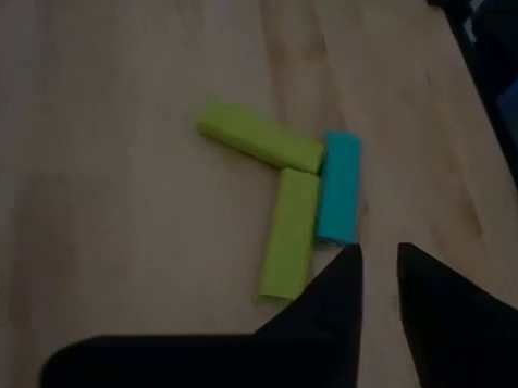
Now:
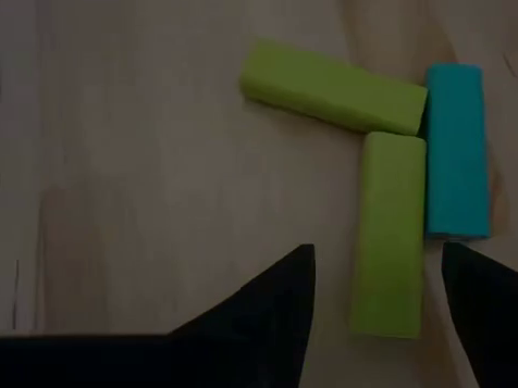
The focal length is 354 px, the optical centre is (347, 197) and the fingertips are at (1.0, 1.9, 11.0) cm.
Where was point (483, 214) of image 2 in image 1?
[353, 228]
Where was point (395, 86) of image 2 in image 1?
[304, 141]
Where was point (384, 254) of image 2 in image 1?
[285, 246]
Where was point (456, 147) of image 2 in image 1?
[340, 185]
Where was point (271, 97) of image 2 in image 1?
[219, 136]
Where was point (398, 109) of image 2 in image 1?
[305, 156]
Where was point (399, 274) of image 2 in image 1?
[293, 260]
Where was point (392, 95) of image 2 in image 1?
[301, 146]
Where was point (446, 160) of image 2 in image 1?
[333, 192]
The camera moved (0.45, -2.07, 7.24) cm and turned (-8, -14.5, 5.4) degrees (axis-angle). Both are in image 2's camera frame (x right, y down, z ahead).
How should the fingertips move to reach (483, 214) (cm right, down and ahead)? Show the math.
Same point in image 1: (353, 228)
Lens distortion: small
Corrected for the turn = (353, 228) rotated by (8, 14.5, -5.4) degrees = (446, 173)
Parallax in y = 173 - 214 = -41 px
Pixels from centre = 173 - 197 = -24 px
Depth = (focal length · move down - pixels from centre · move ahead) / parallax = (354 · (-2.07) - (-24) · 7.24) / (-41) = (-732.78 - (-173.76)) / (-41) = -559.02 / (-41) = 13.6 cm
Right of the camera = (x - centre x) · depth / focal length = (483 - 347) · 13.6 / 354 = 5.2 cm
Down from the camera = (y - centre y) · depth / focal length = (214 - 197) · 13.6 / 354 = 0.7 cm
Offset = (right, down, depth) - fingertips = (5.2, 0.7, 13.6) - (1.0, 1.9, 11.0) = (4.2, -1.2, 2.6) cm
Would the fingertips close on that exact spot? no
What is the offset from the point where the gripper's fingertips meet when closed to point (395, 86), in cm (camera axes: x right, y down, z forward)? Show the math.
Same point in image 1: (304, 141)
Lens distortion: small
Corrected for the turn = (304, 141) rotated by (8, 14.5, -5.4) degrees = (386, 89)
Parallax in x = 386 - 395 = -9 px, too small to triangulate
Depth ≈ 15.0 cm
Right of the camera = (x - centre x) · depth / focal length = (395 - 347) · 15.0 / 354 = 2.0 cm
Down from the camera = (y - centre y) · depth / focal length = (86 - 197) · 15.0 / 354 = -4.7 cm
Offset = (right, down, depth) - fingertips = (2.0, -4.7, 15.0) - (1.0, 1.9, 11.0) = (1.0, -6.6, 4.0) cm
Would the fingertips close on that exact spot? no
